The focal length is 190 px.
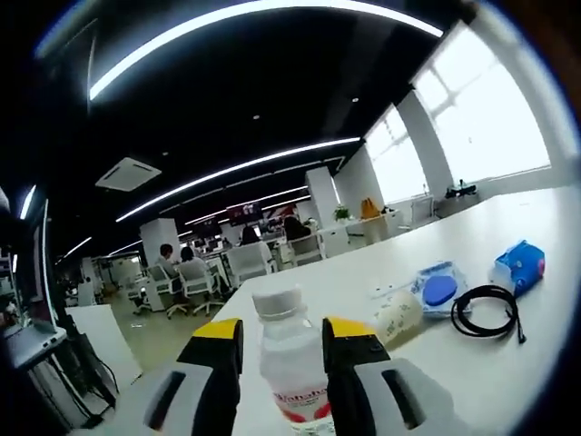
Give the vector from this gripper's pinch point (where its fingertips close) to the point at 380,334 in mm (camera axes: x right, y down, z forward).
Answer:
(134, 95, 95)

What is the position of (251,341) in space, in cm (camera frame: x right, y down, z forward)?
(-7.8, 24.3, 36.8)

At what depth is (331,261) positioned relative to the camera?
3.019ft

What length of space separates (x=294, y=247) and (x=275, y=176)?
289.5 cm

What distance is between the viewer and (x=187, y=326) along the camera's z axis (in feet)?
8.021

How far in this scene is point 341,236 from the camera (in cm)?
356.3

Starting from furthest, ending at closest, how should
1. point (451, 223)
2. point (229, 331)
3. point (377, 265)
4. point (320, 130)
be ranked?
point (320, 130)
point (451, 223)
point (377, 265)
point (229, 331)

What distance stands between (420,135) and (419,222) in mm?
1601

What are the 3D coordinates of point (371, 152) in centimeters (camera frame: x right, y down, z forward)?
(219.1, -202.1, 435.1)

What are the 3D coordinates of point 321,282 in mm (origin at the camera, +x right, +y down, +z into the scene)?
(124, 183, 663)

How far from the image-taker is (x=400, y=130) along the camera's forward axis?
9.888ft

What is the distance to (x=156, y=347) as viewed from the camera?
1.790 m

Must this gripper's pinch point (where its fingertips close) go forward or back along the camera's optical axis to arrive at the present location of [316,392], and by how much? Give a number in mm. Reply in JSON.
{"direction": "back", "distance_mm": 32}

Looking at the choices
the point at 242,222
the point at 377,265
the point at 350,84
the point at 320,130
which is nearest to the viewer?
the point at 377,265

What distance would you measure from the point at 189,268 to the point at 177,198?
276.0 cm

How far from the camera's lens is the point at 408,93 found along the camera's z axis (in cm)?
231.3

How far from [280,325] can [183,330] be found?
3.063 m

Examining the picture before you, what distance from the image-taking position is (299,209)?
17.671 feet

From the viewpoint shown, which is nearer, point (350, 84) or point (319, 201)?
point (350, 84)

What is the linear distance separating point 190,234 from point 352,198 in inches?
195.31

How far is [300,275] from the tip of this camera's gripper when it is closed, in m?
0.733

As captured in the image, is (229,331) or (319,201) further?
(319,201)

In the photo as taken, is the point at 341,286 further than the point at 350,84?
No

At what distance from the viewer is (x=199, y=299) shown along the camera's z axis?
125.63 inches

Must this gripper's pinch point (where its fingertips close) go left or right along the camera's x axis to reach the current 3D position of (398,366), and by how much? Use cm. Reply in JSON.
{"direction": "right", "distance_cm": 4.5}

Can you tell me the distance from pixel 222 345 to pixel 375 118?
507.4cm

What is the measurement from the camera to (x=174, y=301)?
3.145m
